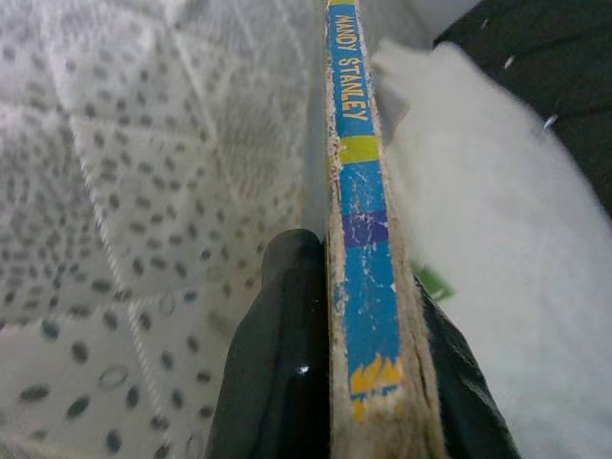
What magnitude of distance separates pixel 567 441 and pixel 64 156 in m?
0.294

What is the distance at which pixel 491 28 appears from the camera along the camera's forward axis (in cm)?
97.7

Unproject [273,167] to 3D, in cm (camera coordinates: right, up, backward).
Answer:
(-3.0, 5.0, -31.5)

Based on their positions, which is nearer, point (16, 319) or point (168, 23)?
point (16, 319)

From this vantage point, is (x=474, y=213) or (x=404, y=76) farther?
(x=404, y=76)

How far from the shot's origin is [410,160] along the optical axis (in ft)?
1.085

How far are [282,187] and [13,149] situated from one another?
0.180 meters

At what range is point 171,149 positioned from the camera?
0.781ft

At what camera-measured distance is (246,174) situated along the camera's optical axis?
28.4 cm

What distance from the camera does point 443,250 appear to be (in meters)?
0.259

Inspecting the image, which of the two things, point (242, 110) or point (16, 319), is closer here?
point (16, 319)

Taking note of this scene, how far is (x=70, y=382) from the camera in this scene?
15.0 cm

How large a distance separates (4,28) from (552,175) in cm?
40.3

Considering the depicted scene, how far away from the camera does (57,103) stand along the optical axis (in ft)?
0.636

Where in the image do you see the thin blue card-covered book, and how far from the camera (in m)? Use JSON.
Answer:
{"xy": [362, 240], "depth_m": 0.065}

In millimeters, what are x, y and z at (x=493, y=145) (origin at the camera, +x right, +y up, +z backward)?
(168, 76, -349)

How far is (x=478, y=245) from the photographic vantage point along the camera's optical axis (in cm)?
26.2

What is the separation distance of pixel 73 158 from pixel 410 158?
0.824 feet
